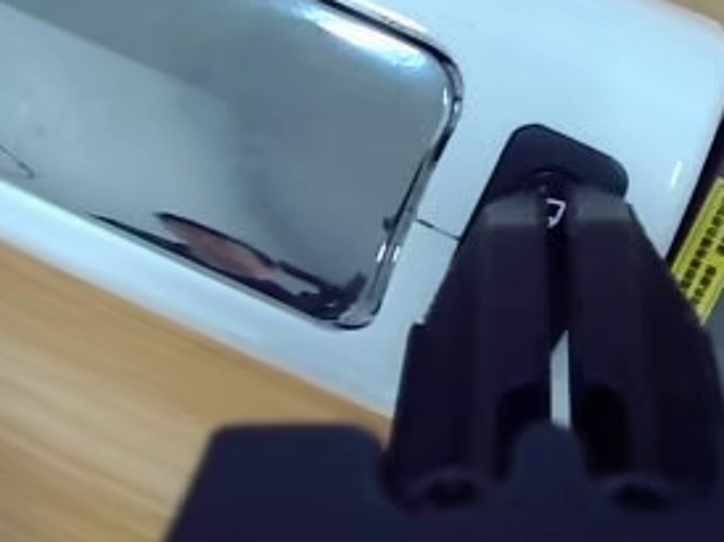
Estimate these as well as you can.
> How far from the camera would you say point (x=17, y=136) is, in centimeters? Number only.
14.9
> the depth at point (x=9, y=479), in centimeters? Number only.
45.2
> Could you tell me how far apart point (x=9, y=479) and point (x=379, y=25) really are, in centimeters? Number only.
39.7
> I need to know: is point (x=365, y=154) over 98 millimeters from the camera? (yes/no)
Yes.
